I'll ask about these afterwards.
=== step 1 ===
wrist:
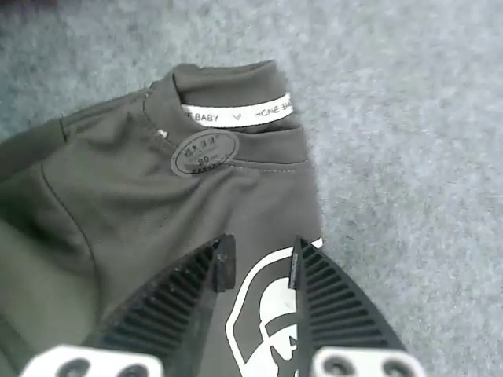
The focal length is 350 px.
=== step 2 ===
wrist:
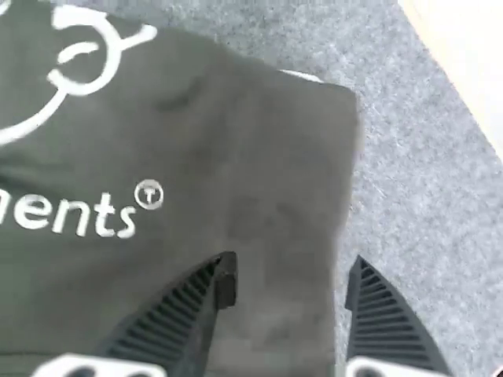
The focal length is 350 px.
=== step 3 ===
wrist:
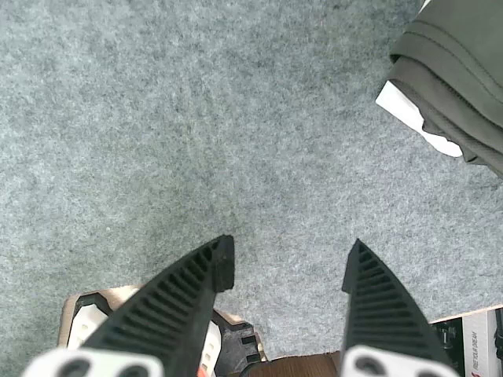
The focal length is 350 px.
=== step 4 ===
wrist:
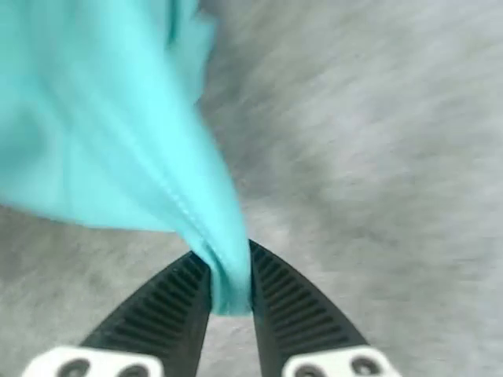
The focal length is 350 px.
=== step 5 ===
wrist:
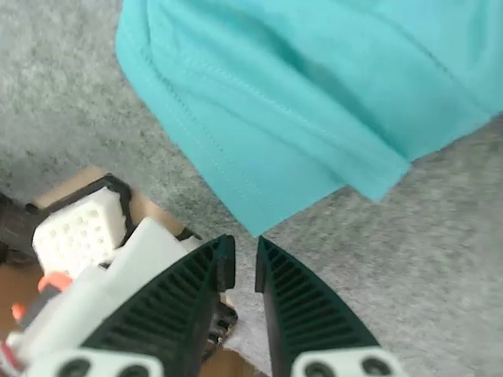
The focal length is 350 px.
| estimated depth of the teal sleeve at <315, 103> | 14.6 cm. |
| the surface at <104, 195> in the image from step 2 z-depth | 13.6 cm. |
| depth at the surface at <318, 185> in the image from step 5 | 17.3 cm. |
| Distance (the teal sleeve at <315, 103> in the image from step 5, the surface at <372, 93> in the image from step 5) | 2.3 cm. |
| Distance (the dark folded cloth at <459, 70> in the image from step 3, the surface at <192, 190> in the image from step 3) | 16.2 cm. |
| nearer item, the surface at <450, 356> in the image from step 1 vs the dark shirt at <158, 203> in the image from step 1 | The dark shirt at <158, 203> in the image from step 1. |
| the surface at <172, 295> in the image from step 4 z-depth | 9.9 cm. |
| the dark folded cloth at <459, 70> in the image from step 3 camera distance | 17.5 cm. |
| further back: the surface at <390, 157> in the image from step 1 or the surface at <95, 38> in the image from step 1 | The surface at <390, 157> in the image from step 1. |
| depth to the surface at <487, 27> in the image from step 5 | 12.4 cm. |
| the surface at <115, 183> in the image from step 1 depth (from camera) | 17.4 cm. |
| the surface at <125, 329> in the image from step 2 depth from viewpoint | 8.4 cm. |
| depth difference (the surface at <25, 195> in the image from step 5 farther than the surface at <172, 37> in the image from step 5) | 6.1 cm. |
